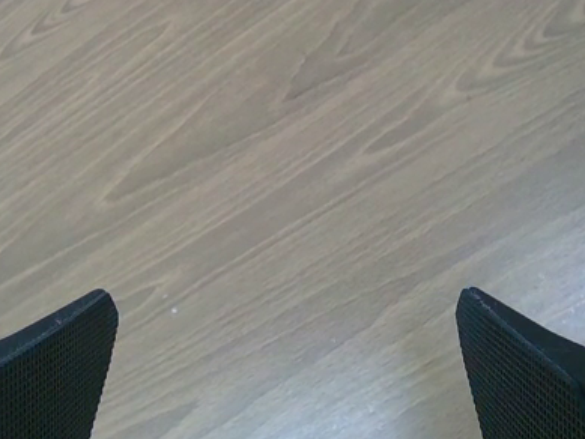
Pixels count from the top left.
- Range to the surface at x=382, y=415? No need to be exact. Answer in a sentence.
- I'd estimate 278 millimetres.
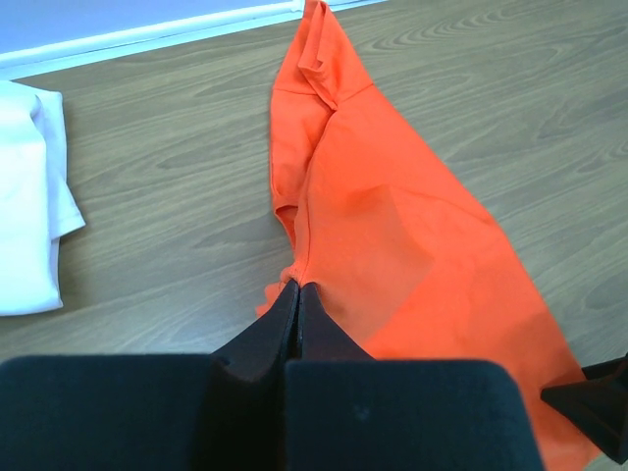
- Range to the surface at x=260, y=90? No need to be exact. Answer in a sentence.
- I'd estimate 432 millimetres.
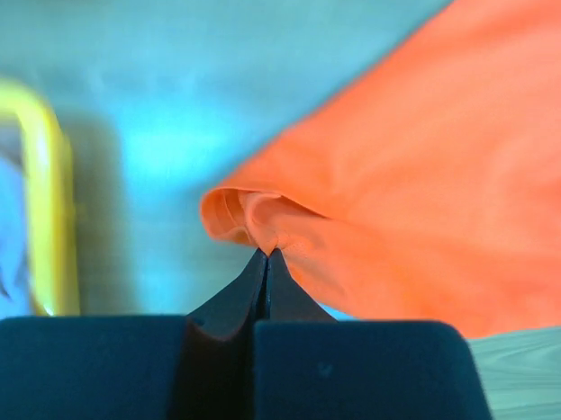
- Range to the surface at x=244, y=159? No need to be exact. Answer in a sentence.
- I'd estimate 238 millimetres.
